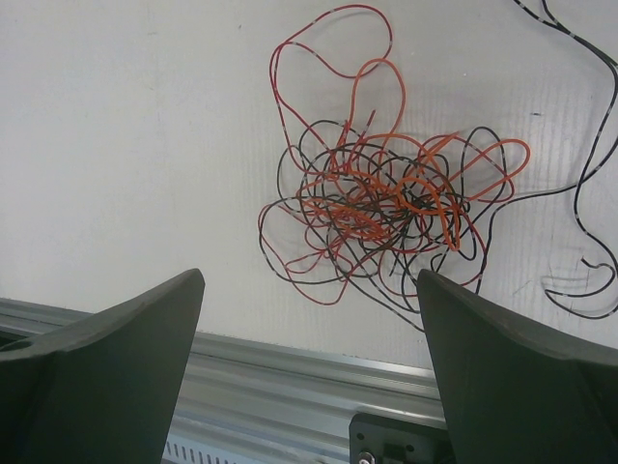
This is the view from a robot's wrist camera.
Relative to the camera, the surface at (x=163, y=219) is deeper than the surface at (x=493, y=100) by 11 centimetres.
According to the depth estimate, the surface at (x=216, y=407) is 38 centimetres from the camera.
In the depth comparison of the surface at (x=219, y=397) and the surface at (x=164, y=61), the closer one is the surface at (x=164, y=61).
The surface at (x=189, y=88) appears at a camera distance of 32 centimetres.
